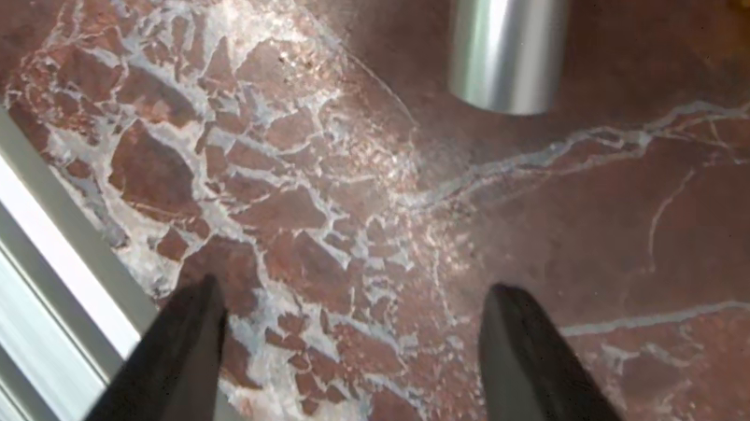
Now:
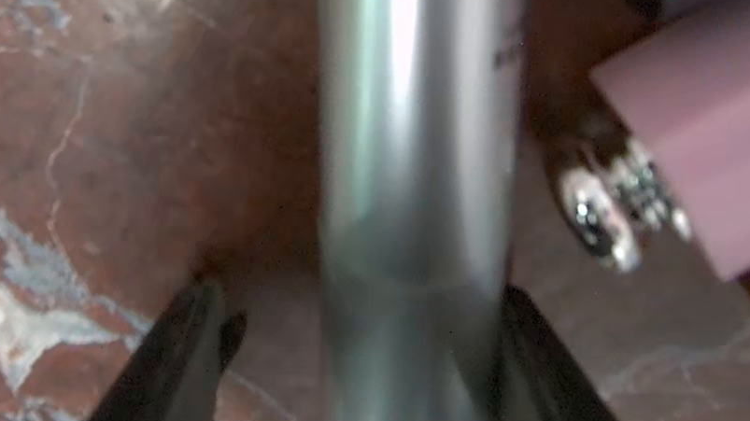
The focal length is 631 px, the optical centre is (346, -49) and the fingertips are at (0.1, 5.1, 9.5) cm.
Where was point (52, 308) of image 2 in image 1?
[269, 12]
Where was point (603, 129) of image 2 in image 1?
out of view
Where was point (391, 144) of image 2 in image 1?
out of view
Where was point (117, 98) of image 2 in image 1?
out of view
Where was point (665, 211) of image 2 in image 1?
out of view
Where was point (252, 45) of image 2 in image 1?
out of view
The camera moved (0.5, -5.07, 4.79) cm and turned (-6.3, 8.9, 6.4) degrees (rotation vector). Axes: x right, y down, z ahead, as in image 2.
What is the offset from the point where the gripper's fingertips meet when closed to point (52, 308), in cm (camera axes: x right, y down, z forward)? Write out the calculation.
Same point in image 1: (269, 12)
Lens distortion: small
With the camera's turn undone = (269, 12) rotated by (6.3, -8.9, -6.4) degrees = (171, -43)
Parallax in y = -43 - 308 = -351 px
Pixels from centre = -43 - (-49) = 6 px
Depth = (focal length × move down - pixels from centre × move ahead) / parallax = (631 × (-5.07) - 6 × 4.79) / (-351) = (-3199.17 - 28.74) / (-351) = -3227.91 / (-351) = 9.2 cm
Right of the camera ≈ -4.3 cm
Down from the camera ≈ 4.9 cm
Offset = (right, down, depth) - fingertips = (-4.3, 4.9, 9.2) - (0.1, 5.1, 9.5) = (-4.4, -0.2, -0.3) cm
Between the fingers? maybe
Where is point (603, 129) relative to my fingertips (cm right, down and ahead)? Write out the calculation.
Same point in image 1: out of view, so can't triangulate
Estimated depth ≈ 7.9 cm
Right of the camera = (x - centre x) × depth / focal length = (603 - 346) × 7.9 / 631 = 3.2 cm
Down from the camera = (y - centre y) × depth / focal length = (129 - (-49)) × 7.9 / 631 = 2.2 cm
Offset = (right, down, depth) - fingertips = (3.2, 2.2, 7.9) - (0.1, 5.1, 9.5) = (3.1, -2.9, -1.6) cm
Between the fingers? no
